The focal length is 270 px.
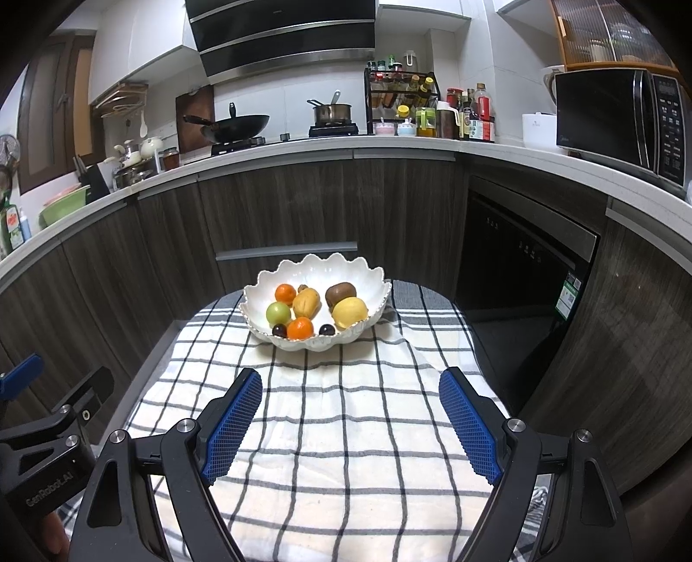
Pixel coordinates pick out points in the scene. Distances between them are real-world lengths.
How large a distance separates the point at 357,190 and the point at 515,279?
581 mm

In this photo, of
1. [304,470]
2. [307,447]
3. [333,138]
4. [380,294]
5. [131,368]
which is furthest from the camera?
[131,368]

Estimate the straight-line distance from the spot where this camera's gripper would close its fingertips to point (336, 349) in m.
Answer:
0.327

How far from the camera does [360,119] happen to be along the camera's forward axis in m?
1.175

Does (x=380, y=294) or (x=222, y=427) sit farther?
(x=380, y=294)

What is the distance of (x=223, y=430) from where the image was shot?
0.074 m

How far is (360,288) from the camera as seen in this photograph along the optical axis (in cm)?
55.8

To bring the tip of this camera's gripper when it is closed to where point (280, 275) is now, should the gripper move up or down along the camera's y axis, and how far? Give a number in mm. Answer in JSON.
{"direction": "up", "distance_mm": 86}

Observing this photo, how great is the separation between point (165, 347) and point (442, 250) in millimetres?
1369

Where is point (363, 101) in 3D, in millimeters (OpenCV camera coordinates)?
(69, -1017, 1113)

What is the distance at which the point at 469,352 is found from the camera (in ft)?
1.382

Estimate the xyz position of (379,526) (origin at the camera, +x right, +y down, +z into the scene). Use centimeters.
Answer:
(3.0, 24.2, 20.4)

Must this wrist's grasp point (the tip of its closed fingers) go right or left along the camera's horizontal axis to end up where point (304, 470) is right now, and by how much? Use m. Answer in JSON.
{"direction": "left", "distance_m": 0.055}

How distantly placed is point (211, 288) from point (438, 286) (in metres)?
0.989

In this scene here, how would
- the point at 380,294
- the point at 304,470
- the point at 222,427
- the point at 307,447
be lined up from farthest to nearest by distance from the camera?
1. the point at 380,294
2. the point at 307,447
3. the point at 304,470
4. the point at 222,427

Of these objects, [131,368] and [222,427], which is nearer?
[222,427]

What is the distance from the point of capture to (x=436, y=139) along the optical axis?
73.8 cm

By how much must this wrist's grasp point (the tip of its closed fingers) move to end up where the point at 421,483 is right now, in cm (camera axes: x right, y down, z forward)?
(8.1, 17.6, 11.5)

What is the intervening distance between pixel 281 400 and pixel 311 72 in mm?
1472

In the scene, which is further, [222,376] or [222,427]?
[222,376]

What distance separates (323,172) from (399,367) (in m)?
0.702

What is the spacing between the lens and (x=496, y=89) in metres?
0.647

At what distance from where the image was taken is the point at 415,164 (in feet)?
2.651

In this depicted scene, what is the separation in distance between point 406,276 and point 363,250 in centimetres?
20.7

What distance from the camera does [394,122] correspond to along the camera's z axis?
98.4 cm

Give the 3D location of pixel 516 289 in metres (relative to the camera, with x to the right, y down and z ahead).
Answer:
(0.422, -0.020, 0.585)

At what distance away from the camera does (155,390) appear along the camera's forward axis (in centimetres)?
35.9
